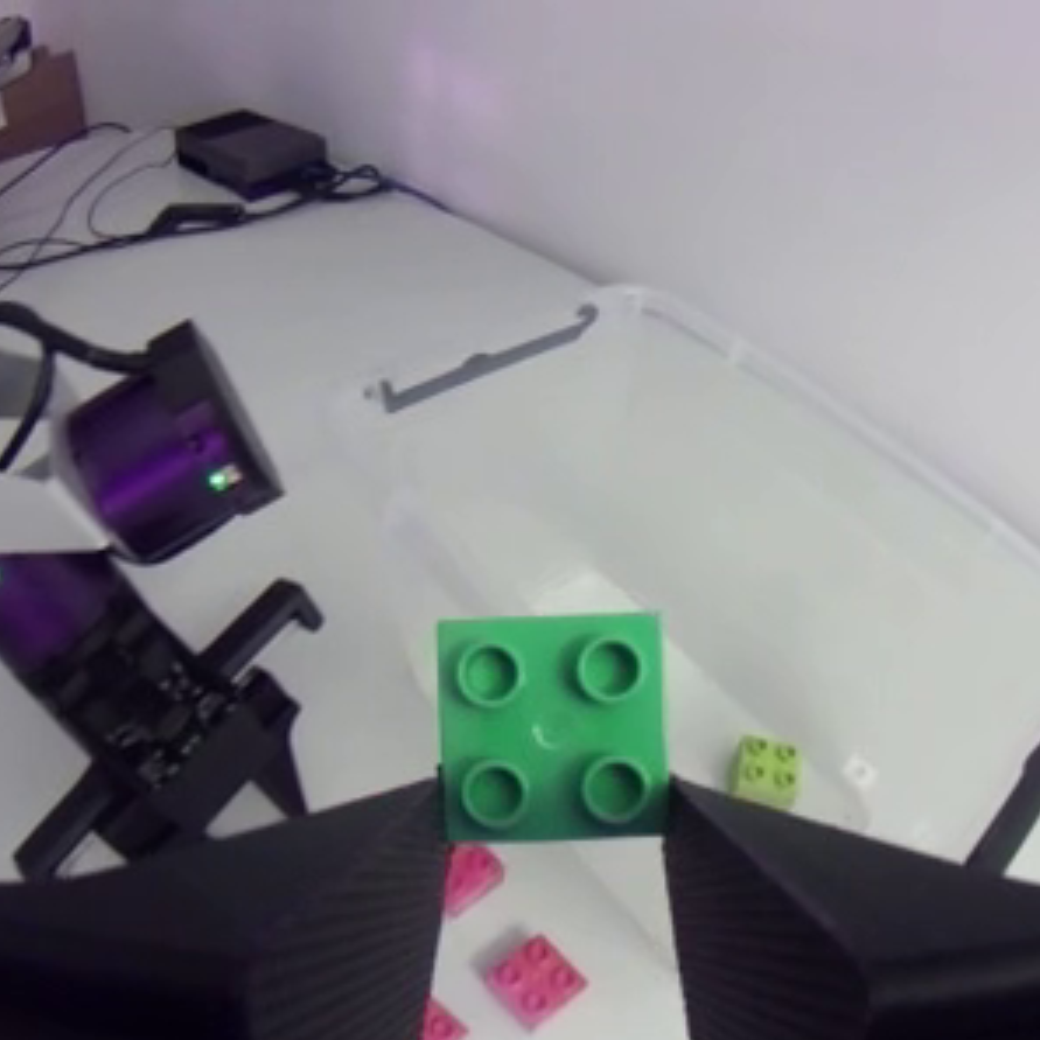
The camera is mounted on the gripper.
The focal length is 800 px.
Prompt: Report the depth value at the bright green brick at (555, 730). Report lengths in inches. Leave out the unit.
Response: 4.0

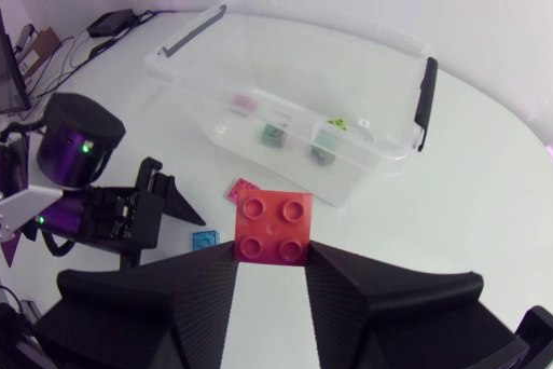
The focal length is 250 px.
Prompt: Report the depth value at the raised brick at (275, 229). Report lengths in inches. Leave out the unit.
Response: 3.9

